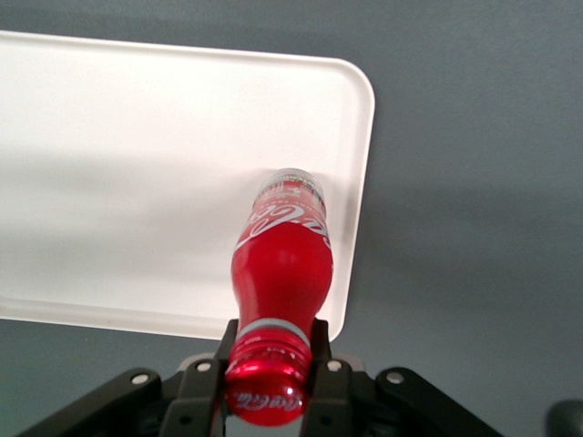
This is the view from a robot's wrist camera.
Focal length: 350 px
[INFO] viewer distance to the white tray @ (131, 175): 12.2 in.
